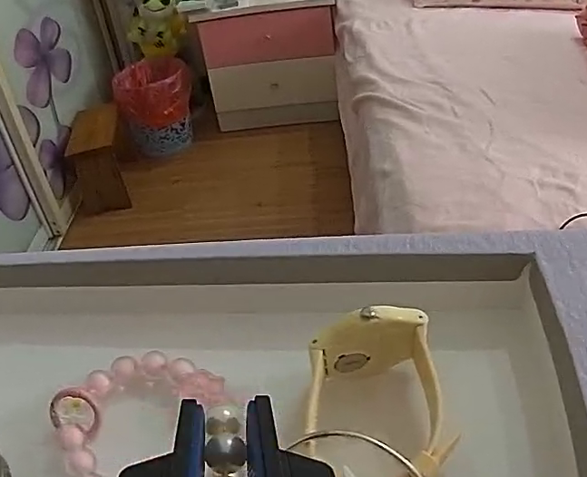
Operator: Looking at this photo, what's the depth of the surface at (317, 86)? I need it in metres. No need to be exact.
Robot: 1.8 m.
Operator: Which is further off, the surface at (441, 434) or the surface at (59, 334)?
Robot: The surface at (59, 334).
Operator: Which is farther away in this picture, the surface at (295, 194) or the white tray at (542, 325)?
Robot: The surface at (295, 194).
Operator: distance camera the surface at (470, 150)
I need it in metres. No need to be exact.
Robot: 0.9 m.
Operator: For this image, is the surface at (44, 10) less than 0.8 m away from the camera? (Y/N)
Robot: N.
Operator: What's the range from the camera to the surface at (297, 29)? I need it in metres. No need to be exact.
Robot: 1.7 m.
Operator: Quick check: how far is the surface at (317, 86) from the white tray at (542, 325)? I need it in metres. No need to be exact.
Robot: 1.7 m.
